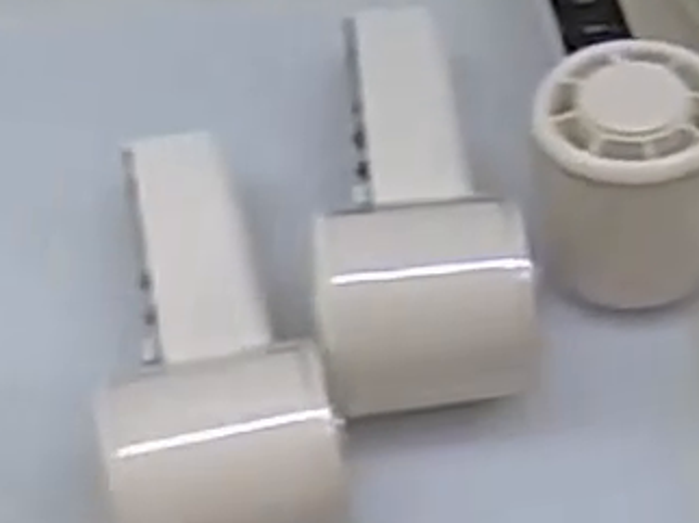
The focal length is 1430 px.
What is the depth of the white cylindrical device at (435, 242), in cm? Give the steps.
Endpoints: (386, 8), (435, 409)
Real size ≈ 12.0 cm
Size in the image = sqrt((435 - 386)^2 + (409 - 8)^2) = 404 px
Depth = focal length * real size / size in the image = 1430 * 12.0 / 404 = 42.5 cm
